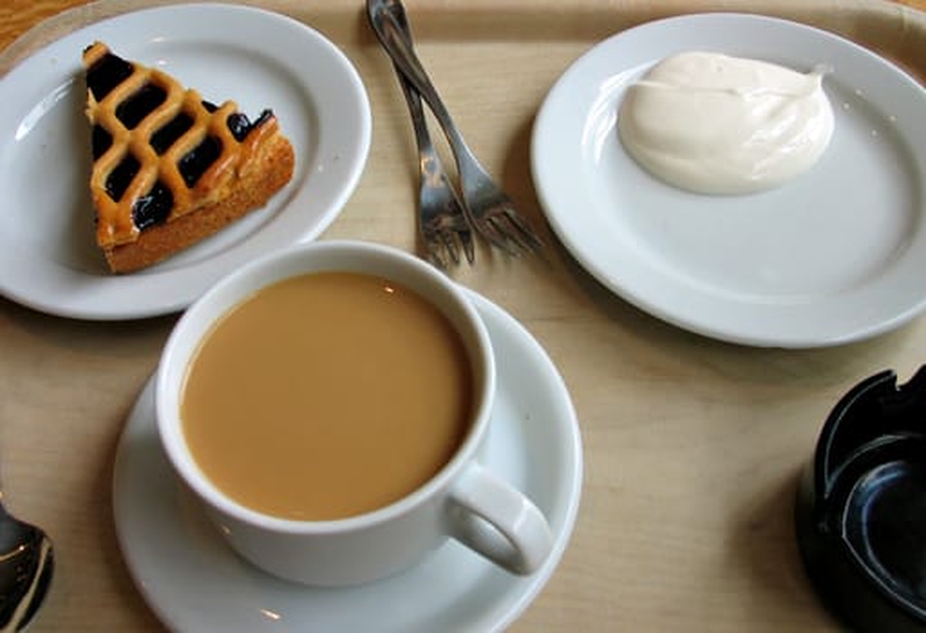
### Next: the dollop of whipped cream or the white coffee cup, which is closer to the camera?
the white coffee cup

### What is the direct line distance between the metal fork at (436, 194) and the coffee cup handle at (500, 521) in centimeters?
18.5 centimeters

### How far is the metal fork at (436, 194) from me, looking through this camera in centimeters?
51.5 centimeters

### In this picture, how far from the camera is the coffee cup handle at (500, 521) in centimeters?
35.9 centimeters

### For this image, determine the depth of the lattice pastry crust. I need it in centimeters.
51.5 centimeters

